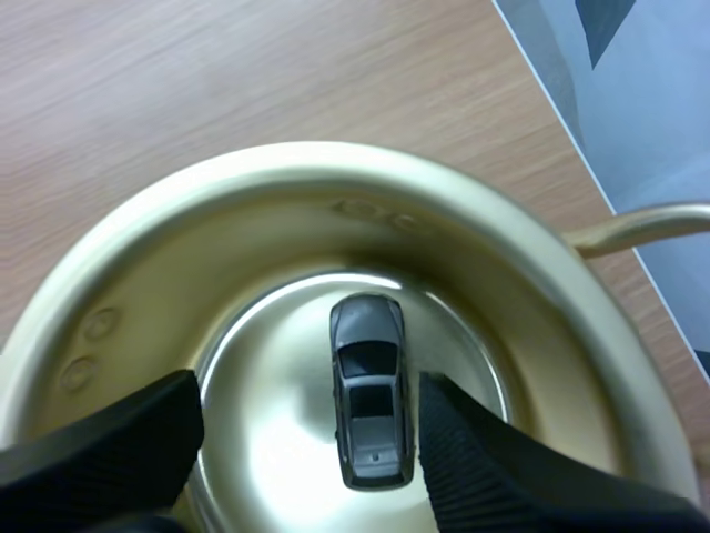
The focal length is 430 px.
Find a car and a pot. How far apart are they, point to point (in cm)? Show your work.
Car: pixel (371, 383), depth ≈ 13.0 cm
Pot: pixel (215, 274), depth ≈ 13.9 cm
Gap in the image plane ≈ 6.0 cm
Depth gap = 13.9 − 13.0 = 0.9 cm
Straight-line distance = √(gap in the image plane² + depth gap²) = √(6.0² + 0.9²) = 6.1 cm
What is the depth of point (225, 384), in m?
0.16
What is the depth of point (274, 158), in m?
0.10
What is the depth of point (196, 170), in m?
0.10
